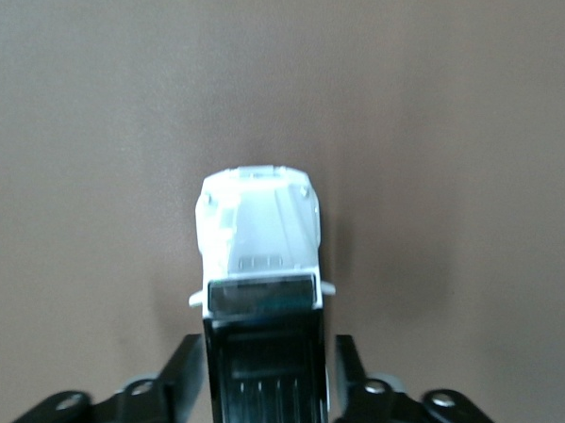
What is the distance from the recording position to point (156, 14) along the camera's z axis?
16.1cm

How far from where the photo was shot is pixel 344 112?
0.170 m

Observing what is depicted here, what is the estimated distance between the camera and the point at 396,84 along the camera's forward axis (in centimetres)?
16.9

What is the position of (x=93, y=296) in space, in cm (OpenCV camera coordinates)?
(-8.9, 4.0, 17.4)

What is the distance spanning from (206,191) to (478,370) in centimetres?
16.7

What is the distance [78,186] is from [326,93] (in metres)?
0.121

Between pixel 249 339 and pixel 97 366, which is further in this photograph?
pixel 97 366

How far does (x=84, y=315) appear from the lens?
174 mm

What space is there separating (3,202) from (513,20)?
0.250 m

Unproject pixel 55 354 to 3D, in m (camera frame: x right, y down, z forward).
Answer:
(-0.109, 0.069, 0.176)

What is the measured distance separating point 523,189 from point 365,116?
0.289 feet

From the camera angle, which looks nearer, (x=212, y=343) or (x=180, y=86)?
(x=212, y=343)

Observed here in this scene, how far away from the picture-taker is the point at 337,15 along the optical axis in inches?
6.49

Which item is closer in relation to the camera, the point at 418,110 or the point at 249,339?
the point at 249,339

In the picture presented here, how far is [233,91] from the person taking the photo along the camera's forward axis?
16.6 centimetres

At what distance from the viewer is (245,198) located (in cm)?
14.3

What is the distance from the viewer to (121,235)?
171 millimetres

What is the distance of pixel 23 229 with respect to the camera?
16.9 centimetres

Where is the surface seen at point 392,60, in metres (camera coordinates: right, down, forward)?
(0.051, -0.070, 0.168)

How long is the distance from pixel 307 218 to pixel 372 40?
8.9 centimetres

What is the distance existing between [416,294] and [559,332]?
0.082 m
